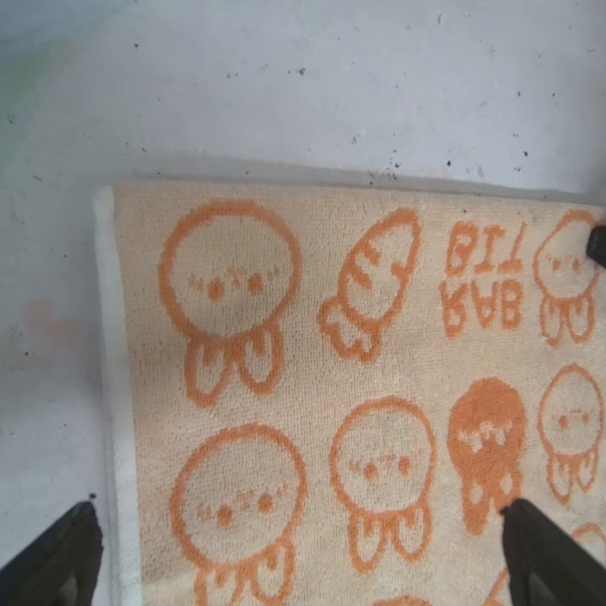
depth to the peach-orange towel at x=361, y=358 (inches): 6.9
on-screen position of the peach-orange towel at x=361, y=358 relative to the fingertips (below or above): above
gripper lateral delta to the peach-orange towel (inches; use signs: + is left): -1.0
